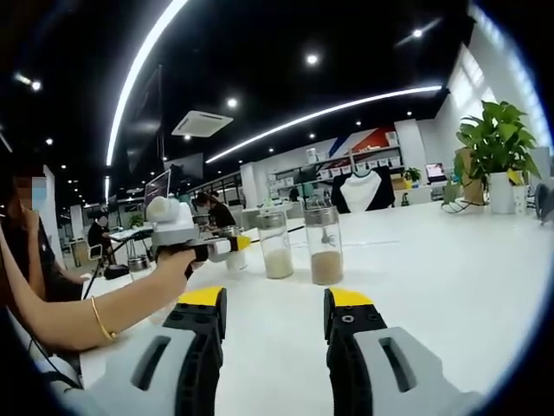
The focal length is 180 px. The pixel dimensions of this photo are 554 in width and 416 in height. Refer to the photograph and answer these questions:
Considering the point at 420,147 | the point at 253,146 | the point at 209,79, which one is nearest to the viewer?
the point at 209,79

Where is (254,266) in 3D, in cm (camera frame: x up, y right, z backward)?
(-14.0, -4.7, -41.8)

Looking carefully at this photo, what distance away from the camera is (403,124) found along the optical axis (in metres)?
3.678

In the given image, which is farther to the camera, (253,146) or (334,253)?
(253,146)

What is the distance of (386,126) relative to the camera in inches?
160.94

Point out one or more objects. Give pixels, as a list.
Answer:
- potted plant (498, 151)
- bottle (233, 255)

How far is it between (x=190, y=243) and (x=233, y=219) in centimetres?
216.8

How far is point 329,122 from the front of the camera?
4.684 metres

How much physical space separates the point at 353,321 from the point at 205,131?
3.882 m

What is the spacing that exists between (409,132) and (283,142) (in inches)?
152.90

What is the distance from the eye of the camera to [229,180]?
569.1 centimetres

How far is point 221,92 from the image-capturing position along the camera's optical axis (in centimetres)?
252.0

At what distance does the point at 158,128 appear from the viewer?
58.5 cm

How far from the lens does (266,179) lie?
18.937 ft

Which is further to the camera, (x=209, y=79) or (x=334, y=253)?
(x=209, y=79)

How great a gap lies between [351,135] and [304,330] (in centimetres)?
569.9

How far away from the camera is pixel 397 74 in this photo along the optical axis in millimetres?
2210

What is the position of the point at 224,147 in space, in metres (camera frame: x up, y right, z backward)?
(1.778, -1.486, -5.072)
